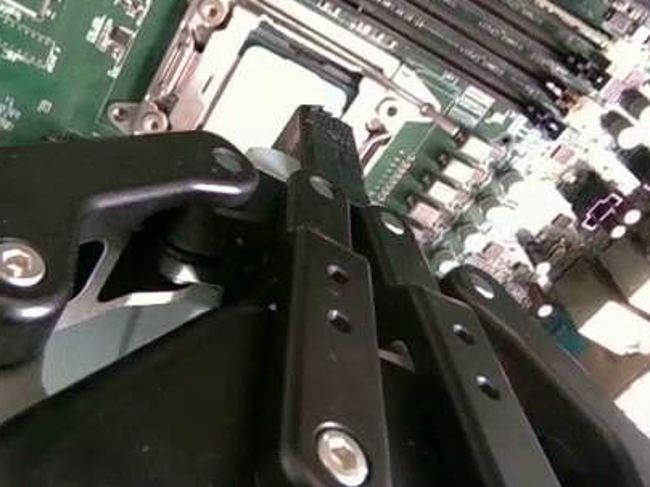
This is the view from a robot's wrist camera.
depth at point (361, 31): 8.2 inches
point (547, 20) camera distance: 8.2 inches
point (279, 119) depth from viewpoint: 8.5 inches
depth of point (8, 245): 2.8 inches
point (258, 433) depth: 2.8 inches
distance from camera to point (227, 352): 3.2 inches
